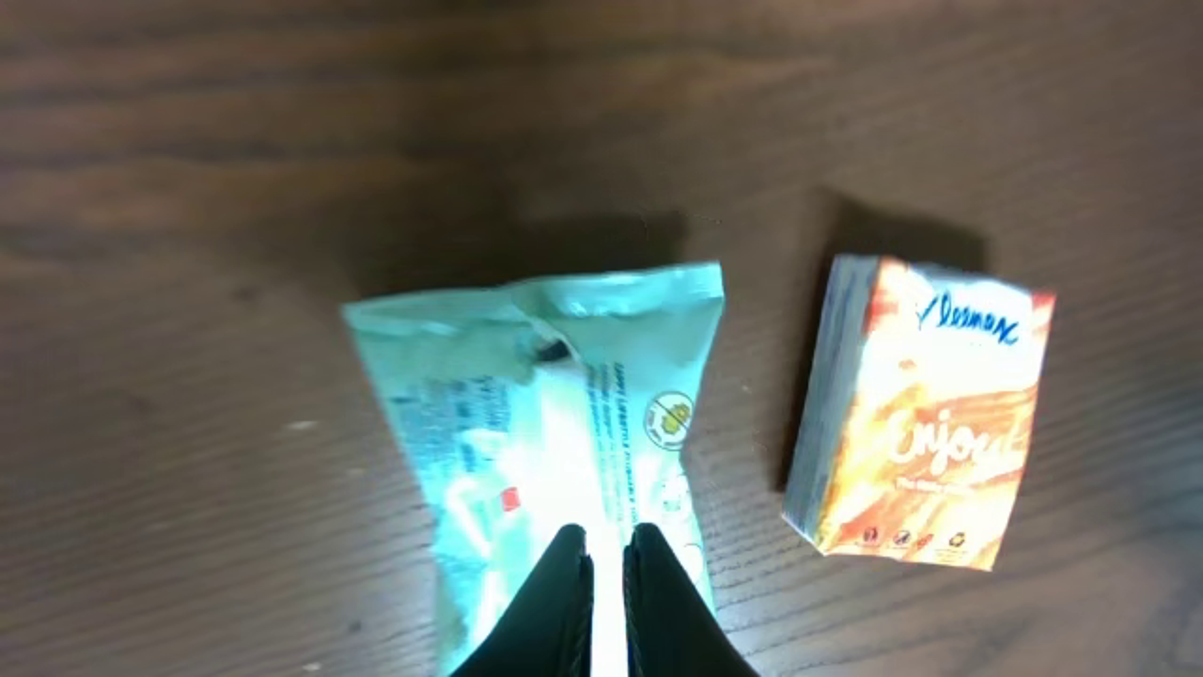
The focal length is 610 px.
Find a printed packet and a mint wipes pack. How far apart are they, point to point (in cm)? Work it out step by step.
Printed packet: pixel (933, 331), depth ≈ 14.1 cm
Mint wipes pack: pixel (536, 373), depth ≈ 13.0 cm
Difference across the image ≈ 9.1 cm
Depth difference = 14.1 - 13.0 = 1.1 cm
Straight-line distance = sqrt(difference across the image^2 + depth difference^2) = sqrt(9.1^2 + 1.1^2) = 9.2 cm
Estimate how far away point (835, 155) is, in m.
0.164
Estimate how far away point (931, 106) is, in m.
0.165
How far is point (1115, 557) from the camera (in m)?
0.193
